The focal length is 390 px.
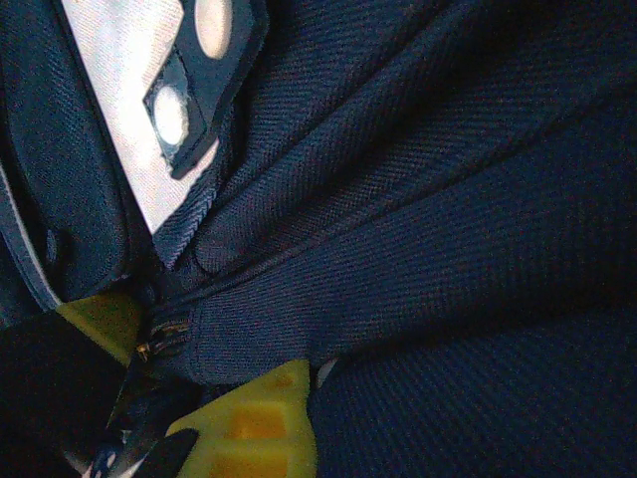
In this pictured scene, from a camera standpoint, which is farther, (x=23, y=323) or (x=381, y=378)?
(x=23, y=323)

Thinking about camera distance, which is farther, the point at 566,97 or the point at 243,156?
the point at 243,156

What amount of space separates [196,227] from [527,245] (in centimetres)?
7.7

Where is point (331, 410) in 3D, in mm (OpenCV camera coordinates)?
(2, 30, 69)

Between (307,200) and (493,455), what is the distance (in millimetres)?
54

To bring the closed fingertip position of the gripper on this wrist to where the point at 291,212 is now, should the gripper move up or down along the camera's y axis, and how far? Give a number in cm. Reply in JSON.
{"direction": "up", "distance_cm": 4.1}

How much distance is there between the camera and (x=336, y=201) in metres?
0.079

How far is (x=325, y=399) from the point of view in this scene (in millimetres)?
71

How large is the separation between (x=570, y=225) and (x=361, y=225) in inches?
1.41

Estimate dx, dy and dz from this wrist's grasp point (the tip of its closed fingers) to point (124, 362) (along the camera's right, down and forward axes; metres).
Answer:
(-0.076, 0.011, 0.055)

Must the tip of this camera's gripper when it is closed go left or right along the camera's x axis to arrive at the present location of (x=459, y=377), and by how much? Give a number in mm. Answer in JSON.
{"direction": "right", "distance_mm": 18}

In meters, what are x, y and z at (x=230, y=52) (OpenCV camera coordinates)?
(-0.018, -0.037, 0.076)

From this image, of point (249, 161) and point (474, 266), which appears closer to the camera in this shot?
point (474, 266)

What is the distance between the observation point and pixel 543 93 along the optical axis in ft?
0.172

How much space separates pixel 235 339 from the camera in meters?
0.103

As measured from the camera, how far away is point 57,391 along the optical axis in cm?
13.2

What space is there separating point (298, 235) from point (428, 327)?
0.036m

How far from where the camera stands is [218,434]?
6.2 cm

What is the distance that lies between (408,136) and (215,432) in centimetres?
5.8

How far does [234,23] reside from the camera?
2.88 inches

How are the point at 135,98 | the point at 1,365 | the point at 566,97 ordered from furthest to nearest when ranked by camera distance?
the point at 1,365, the point at 135,98, the point at 566,97

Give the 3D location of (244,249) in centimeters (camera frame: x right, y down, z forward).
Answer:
(-1.9, 0.2, 9.6)

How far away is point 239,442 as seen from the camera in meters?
0.060

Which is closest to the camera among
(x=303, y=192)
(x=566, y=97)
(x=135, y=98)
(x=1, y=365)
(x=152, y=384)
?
(x=566, y=97)

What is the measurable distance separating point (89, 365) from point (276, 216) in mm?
106

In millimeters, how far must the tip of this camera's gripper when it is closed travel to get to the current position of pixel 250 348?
22

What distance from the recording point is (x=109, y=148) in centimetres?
12.2
